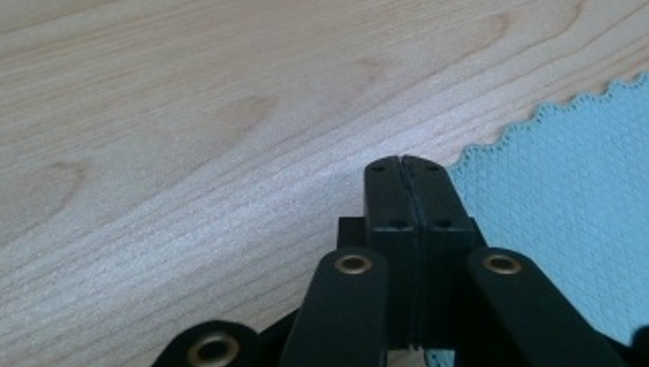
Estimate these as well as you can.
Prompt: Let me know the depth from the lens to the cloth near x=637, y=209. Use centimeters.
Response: around 11.7 centimeters

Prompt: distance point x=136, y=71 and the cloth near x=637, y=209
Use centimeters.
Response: around 14.6 centimeters

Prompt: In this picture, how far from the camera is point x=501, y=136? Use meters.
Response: around 0.123 meters

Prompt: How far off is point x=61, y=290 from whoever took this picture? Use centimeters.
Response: around 10.3 centimeters

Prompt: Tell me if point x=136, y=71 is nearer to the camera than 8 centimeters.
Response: no

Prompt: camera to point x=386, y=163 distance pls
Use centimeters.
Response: around 10.8 centimeters

